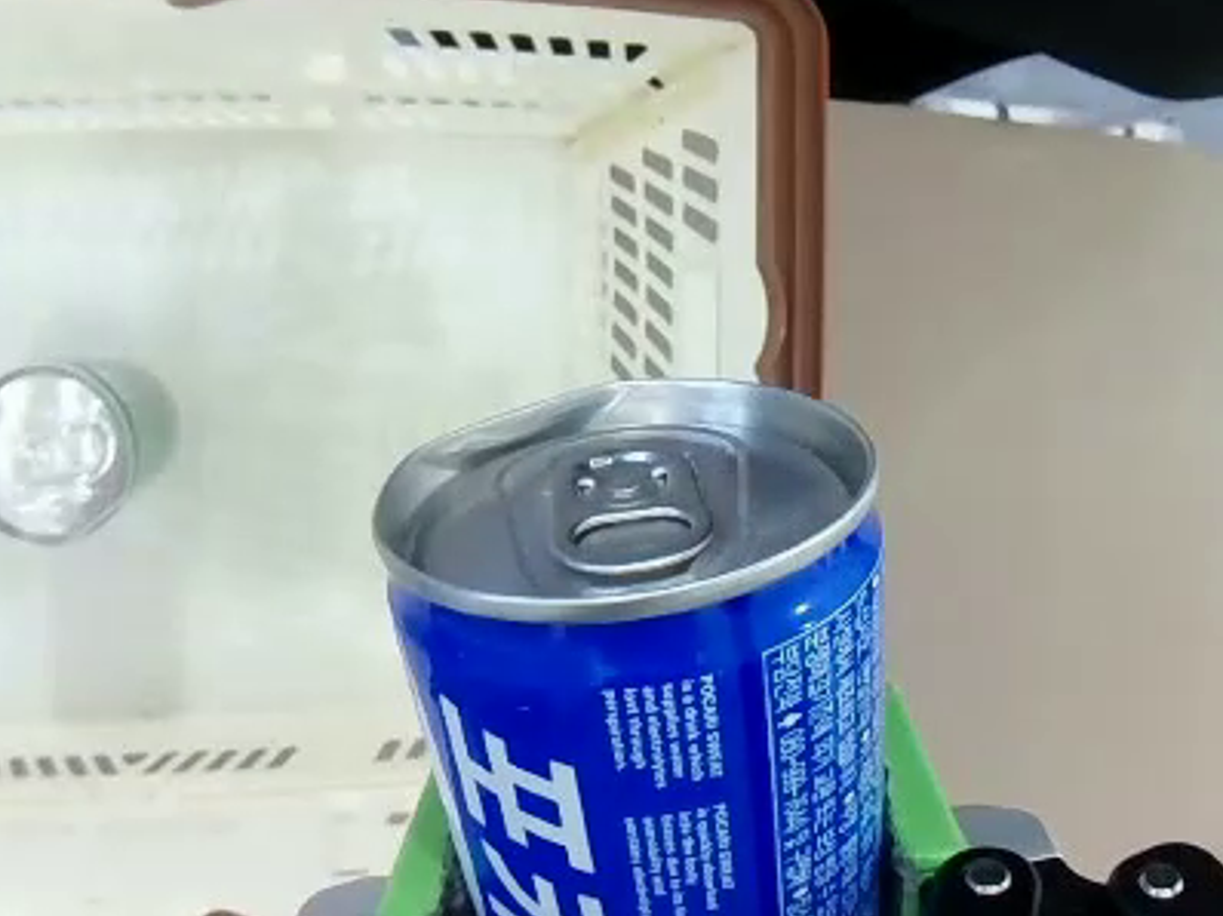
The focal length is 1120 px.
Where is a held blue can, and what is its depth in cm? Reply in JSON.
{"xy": [662, 760], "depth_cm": 9.6}
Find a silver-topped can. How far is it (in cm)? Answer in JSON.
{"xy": [50, 453], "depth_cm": 28.9}
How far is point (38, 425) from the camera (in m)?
0.288
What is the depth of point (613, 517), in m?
0.105
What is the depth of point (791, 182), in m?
0.273
